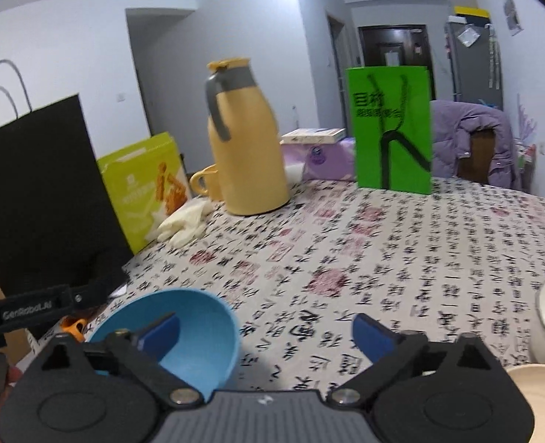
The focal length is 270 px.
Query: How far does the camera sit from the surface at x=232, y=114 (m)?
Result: approximately 0.483 metres
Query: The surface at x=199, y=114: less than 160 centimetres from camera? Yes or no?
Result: no
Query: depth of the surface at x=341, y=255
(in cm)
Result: approximately 38.7 centimetres
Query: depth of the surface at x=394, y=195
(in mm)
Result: approximately 557 millimetres
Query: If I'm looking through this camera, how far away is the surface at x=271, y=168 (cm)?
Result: approximately 54.3 centimetres
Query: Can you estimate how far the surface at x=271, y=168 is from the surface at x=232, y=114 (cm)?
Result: approximately 13.3 centimetres
